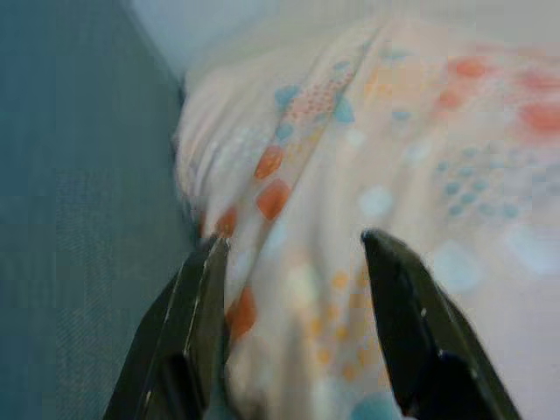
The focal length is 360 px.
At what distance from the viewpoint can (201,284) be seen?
8.3 cm

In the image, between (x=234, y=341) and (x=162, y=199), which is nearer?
(x=234, y=341)

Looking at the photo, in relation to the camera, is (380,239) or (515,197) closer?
(380,239)

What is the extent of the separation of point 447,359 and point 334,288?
0.092 meters

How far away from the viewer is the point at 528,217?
14.3 cm

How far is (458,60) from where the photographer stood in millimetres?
220

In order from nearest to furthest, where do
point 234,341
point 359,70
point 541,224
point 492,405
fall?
1. point 492,405
2. point 541,224
3. point 234,341
4. point 359,70

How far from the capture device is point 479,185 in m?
0.158

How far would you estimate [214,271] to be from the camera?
0.310 feet

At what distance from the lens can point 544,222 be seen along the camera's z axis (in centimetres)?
13.9

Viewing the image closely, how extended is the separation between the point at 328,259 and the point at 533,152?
10.4 cm

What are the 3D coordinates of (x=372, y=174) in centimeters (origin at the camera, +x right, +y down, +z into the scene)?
(4.6, -1.7, 18.3)

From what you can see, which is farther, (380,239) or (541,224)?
(541,224)

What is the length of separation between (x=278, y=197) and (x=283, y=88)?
130mm

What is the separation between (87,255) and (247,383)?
9.3cm

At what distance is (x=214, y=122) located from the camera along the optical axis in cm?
34.8

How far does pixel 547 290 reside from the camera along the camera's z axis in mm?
126

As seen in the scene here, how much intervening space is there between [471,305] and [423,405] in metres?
0.069

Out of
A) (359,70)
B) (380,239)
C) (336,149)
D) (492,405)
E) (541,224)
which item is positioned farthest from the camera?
(359,70)

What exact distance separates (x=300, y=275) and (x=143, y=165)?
156 mm

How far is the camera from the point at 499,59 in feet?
0.686

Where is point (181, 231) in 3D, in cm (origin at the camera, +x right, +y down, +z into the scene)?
(-7.5, 1.8, 26.5)

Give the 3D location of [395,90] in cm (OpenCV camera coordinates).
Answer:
(7.0, -7.3, 22.0)
